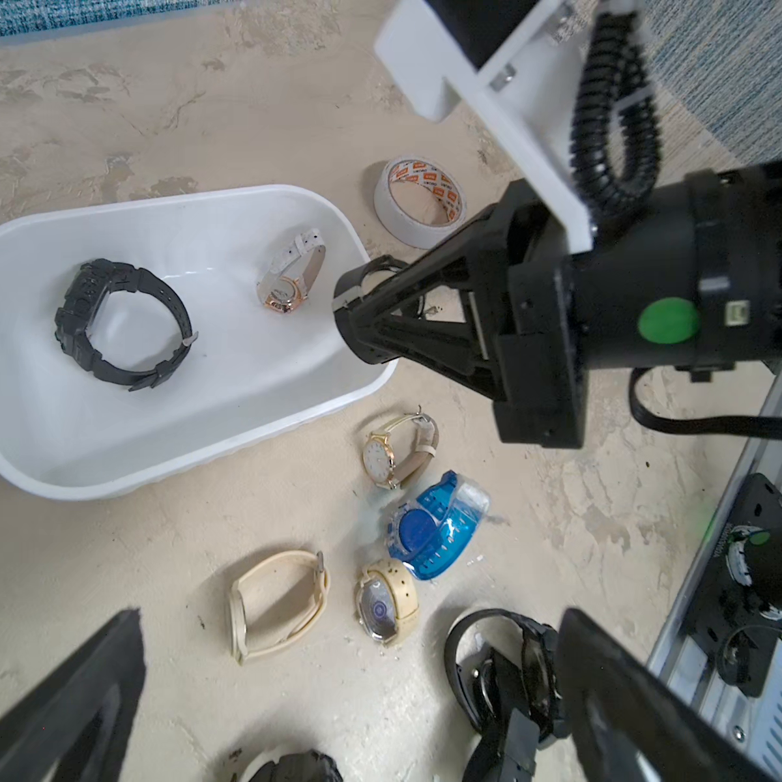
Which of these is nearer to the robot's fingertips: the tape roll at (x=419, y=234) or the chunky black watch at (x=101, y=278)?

the chunky black watch

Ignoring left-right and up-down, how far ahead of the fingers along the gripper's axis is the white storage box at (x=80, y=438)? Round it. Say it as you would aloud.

seventeen centimetres

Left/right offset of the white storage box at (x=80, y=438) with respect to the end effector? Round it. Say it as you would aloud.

left seventeen centimetres

